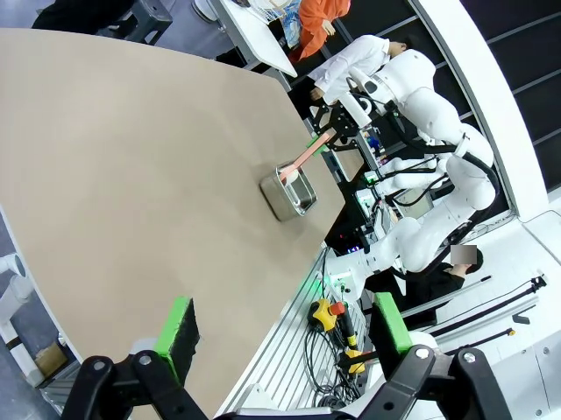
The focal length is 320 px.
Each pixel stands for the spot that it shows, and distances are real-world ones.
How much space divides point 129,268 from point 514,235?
511.6cm

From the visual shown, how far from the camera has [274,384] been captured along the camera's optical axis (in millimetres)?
675

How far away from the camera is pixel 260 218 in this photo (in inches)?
25.84

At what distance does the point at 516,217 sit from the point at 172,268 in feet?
18.308

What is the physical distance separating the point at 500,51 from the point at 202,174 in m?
4.949

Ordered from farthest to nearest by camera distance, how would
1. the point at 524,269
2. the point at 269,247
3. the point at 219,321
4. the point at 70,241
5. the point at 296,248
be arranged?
the point at 524,269
the point at 296,248
the point at 269,247
the point at 219,321
the point at 70,241

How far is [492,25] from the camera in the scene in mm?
3258

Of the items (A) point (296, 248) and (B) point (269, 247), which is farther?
(A) point (296, 248)

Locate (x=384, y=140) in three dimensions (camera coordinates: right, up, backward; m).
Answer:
(1.673, 1.184, -4.787)

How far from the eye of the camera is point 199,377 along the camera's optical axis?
1.165 feet

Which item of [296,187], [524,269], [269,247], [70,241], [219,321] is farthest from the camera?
[524,269]

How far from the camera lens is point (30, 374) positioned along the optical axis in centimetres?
67.8

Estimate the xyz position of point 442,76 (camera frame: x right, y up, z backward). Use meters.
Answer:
(2.421, 2.055, -3.994)

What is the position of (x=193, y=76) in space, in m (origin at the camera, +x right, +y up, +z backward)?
(-0.193, 0.312, -0.655)

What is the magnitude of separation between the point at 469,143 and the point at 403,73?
0.222m

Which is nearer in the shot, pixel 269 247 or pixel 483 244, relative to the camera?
pixel 269 247

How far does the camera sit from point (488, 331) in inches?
97.36

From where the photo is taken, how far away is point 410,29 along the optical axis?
3813mm

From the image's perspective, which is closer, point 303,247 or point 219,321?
point 219,321

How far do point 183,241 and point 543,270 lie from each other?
4098mm

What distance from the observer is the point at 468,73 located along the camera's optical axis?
3.676 metres

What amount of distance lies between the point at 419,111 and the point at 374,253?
2.040ft

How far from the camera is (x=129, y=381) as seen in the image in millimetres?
88
